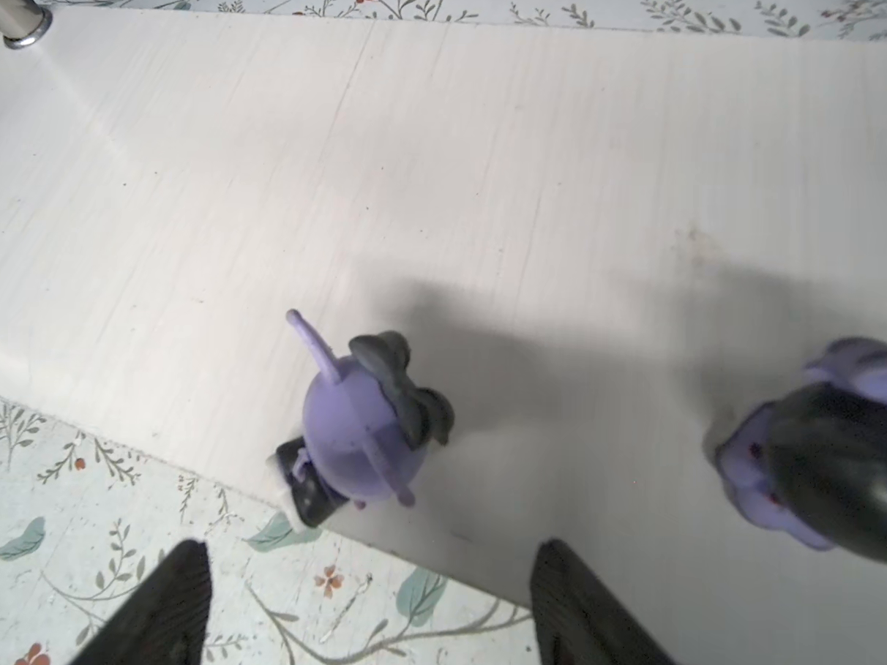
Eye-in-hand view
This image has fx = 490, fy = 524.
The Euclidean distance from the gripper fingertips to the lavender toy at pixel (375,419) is 0.026 m.
